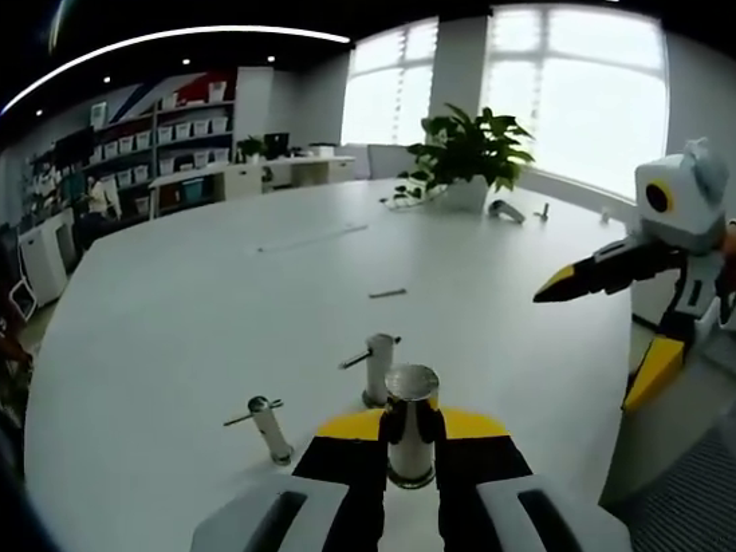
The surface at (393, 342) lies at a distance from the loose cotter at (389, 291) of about 0.193 m.
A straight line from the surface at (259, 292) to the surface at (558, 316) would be 0.419 m long.
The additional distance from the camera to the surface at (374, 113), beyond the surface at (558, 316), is 3.151 m.
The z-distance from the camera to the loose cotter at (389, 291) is 0.387 m.
